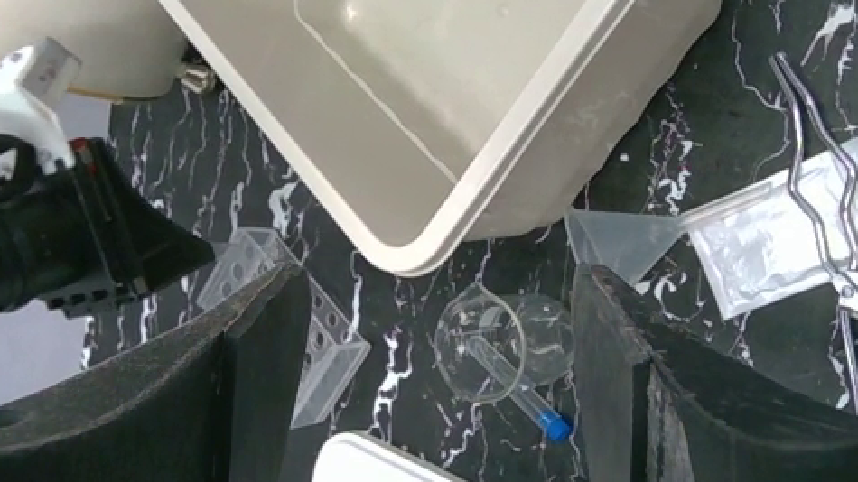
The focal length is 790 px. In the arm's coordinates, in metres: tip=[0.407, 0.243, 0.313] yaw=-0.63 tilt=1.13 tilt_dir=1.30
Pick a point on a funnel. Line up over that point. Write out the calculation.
Funnel: pixel (613, 239)
Going straight down, the gripper lands at: (805, 286)
Offset right in the picture ≈ -0.085 m
Offset up in the picture ≈ 0.026 m
Picture right, in the arm's axes = (cos(yaw), sin(yaw)) = (cos(-0.63), sin(-0.63)) = (0.808, -0.589)
Picture up, in the arm's axes = (-sin(yaw), cos(yaw)) = (0.589, 0.808)
Move = offset right × picture right + offset up × picture up = -0.085 × (0.808, -0.589) + 0.026 × (0.589, 0.808) = (-0.053, 0.071) m
Target = tip + move = (0.407, 0.243) + (-0.053, 0.071) = (0.354, 0.314) m
Length of the move = √((-0.053)² + 0.071²) = 0.089 m
Lined up already (within 0.02 m)? 0.089 ≥ 0.02, so no
